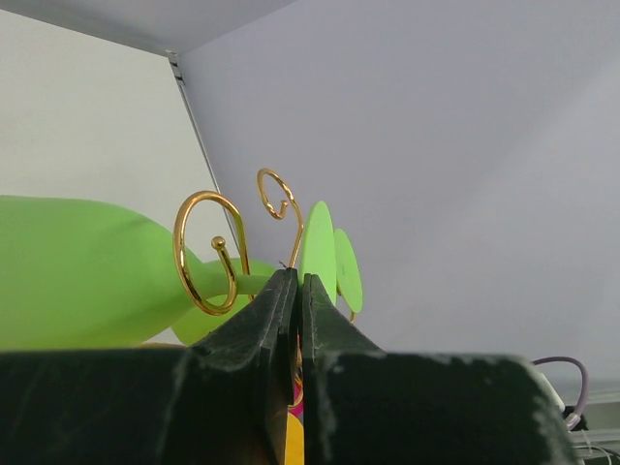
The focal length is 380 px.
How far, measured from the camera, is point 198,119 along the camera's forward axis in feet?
2.84

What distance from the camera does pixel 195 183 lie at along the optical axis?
0.75m

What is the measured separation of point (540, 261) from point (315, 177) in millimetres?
521

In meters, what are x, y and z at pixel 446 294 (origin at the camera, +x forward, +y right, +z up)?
(0.876, 0.305, -0.136)

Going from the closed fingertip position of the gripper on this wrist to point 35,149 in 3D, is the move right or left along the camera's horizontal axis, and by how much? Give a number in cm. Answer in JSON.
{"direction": "left", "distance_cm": 32.8}

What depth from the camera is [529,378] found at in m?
0.03

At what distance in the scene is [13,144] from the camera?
0.42 metres

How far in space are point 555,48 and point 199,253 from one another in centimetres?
75.2

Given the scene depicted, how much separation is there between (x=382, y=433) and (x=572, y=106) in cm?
87.2

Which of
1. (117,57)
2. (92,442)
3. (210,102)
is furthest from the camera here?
(210,102)

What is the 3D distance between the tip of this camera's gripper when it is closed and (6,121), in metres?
0.46

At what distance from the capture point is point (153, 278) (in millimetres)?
157

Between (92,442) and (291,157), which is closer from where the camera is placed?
(92,442)

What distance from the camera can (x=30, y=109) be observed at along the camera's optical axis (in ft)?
1.48

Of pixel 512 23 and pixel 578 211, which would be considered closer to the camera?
pixel 512 23

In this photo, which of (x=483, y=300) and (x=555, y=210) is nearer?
(x=555, y=210)

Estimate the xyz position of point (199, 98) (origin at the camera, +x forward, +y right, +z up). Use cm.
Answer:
(85.3, -26.0, 31.2)

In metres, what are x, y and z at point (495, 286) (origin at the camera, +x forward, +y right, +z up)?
(0.848, 0.408, -0.113)

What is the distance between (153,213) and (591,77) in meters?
0.81

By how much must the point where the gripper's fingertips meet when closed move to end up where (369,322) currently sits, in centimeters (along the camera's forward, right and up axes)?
(78.5, 14.1, -19.5)

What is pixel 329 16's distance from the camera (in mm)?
746

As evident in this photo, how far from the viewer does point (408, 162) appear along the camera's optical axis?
2.620 ft

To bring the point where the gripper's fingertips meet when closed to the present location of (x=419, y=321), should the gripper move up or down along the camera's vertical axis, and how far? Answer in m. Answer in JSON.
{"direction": "down", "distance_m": 0.187}

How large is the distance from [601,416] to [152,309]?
106.8 cm

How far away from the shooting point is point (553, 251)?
0.80 m

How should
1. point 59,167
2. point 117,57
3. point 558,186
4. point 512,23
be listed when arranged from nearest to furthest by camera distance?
1. point 59,167
2. point 117,57
3. point 512,23
4. point 558,186

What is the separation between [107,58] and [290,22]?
1.184ft
